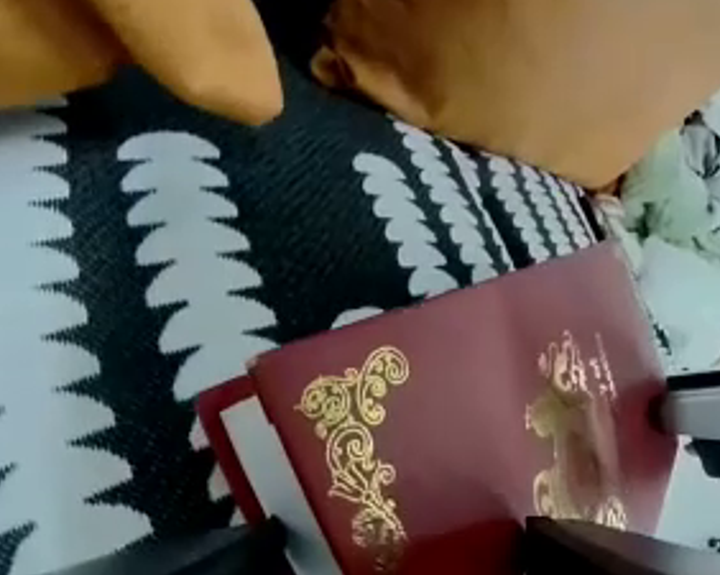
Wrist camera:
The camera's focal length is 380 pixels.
Tell me whether the surface at <305, 85> is closer to the camera than the surface at <241, 251>. Return a boolean. false
Give me the range from the camera to the surface at <677, 75>. Give it in centimeters. approximately 33.4 centimeters
Need the farther of the surface at <126, 274> and the surface at <537, 83> from the camera. the surface at <537, 83>
How far back from the lens is the surface at <593, 52> (centimeters)? approximately 28.1 centimeters
